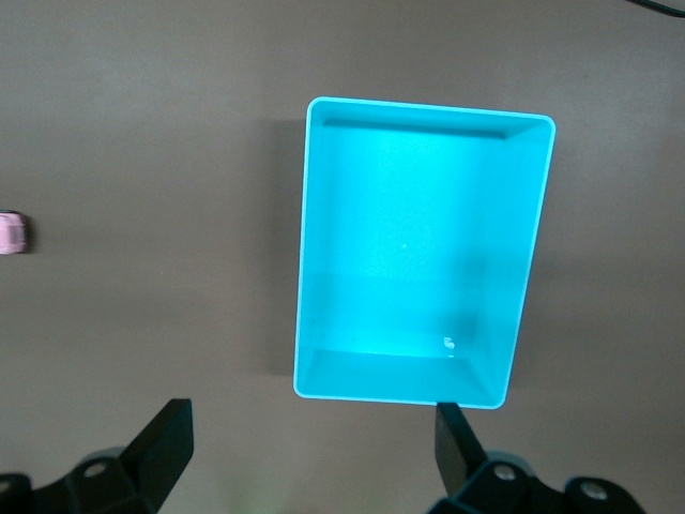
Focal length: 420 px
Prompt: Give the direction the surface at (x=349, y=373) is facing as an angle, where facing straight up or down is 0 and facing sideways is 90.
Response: 88°

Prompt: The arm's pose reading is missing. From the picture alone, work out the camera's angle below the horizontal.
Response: 77°

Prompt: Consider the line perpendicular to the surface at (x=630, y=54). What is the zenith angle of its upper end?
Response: 0°

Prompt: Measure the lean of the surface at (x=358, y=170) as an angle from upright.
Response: 89°

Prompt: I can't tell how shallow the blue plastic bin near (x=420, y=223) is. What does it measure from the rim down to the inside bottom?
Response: 10.0 centimeters

